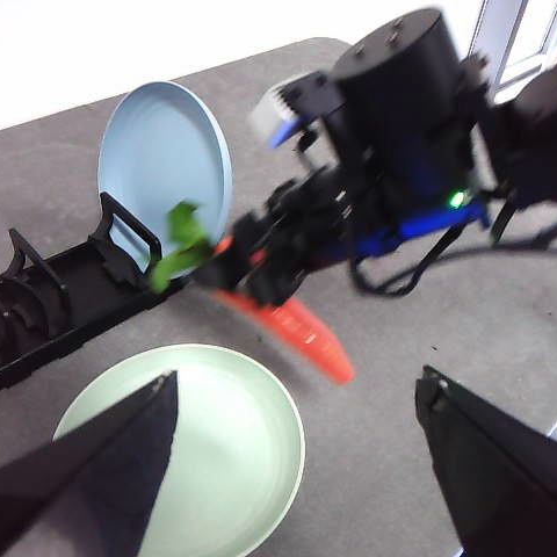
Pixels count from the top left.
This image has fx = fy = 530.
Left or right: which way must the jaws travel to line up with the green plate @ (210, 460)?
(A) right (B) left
(B) left
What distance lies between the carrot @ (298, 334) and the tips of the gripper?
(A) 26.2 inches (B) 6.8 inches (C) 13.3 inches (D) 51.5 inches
(C) 13.3 inches
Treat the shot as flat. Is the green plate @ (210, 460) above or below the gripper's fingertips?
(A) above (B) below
(B) below
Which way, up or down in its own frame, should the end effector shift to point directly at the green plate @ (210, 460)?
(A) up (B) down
(B) down
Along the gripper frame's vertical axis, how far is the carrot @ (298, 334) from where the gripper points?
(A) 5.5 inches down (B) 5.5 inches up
(A) 5.5 inches down
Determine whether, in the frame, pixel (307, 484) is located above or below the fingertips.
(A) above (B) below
(B) below
